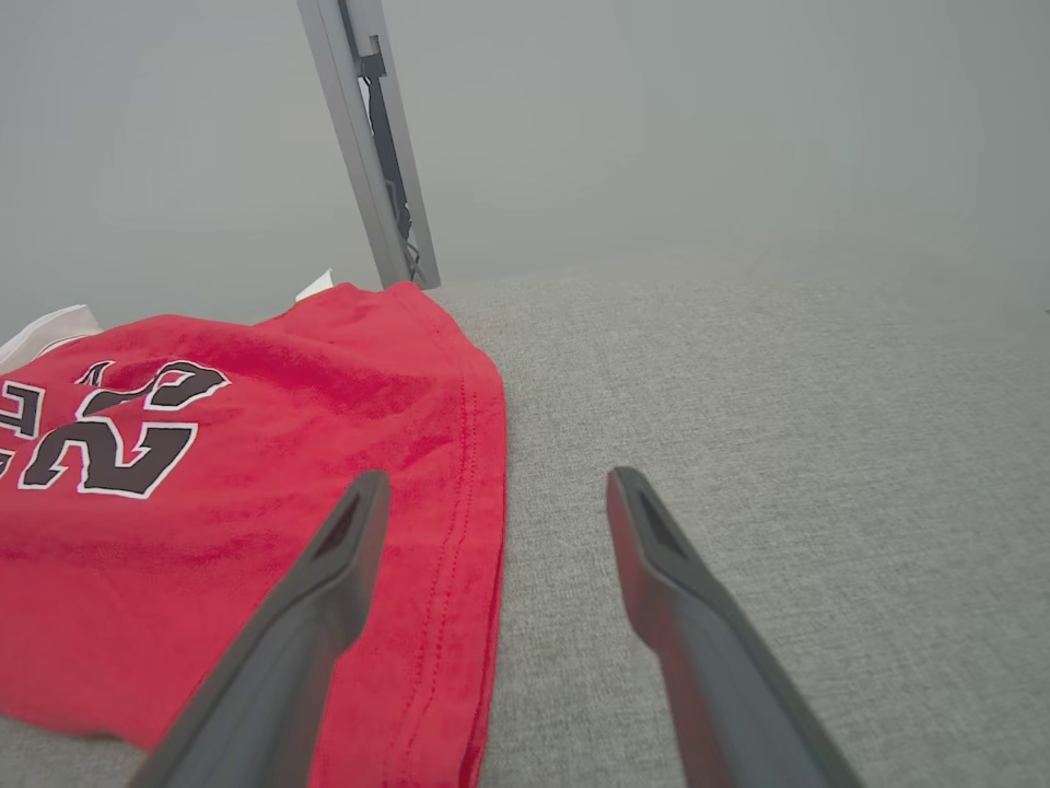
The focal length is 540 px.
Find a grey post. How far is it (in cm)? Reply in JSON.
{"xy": [371, 141], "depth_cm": 56.6}
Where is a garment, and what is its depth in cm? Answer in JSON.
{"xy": [153, 514], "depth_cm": 19.1}
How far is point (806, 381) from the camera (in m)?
0.222
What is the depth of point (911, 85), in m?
0.538
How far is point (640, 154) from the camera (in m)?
0.578
